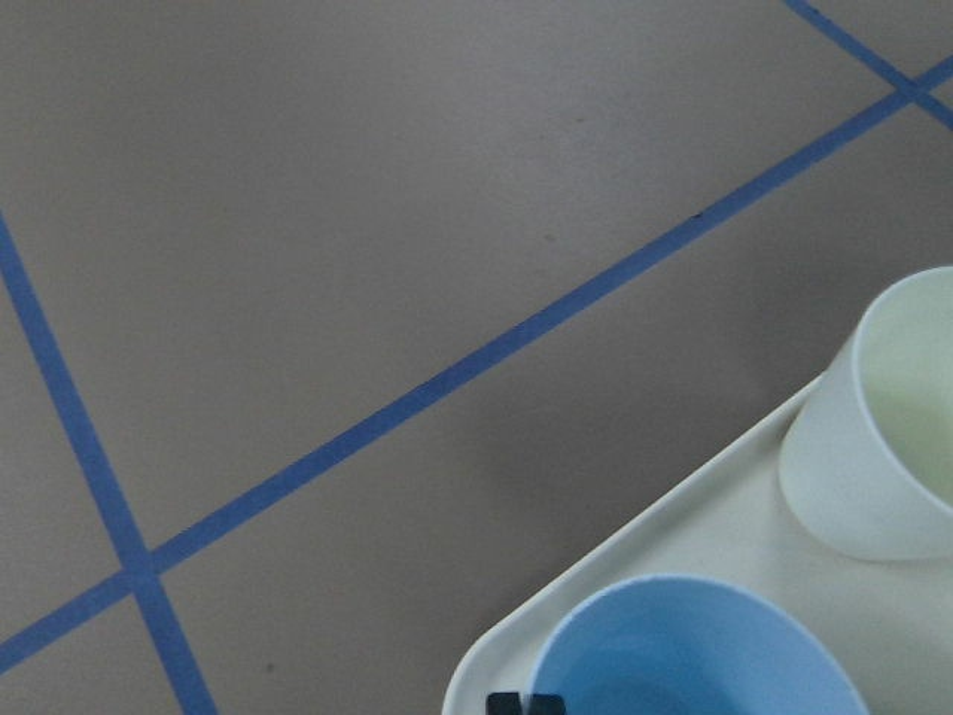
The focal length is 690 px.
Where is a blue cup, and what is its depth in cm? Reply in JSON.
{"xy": [666, 644], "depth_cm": 21.0}
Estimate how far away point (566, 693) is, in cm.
22.1
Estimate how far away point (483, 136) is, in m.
0.333
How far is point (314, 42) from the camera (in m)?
0.366
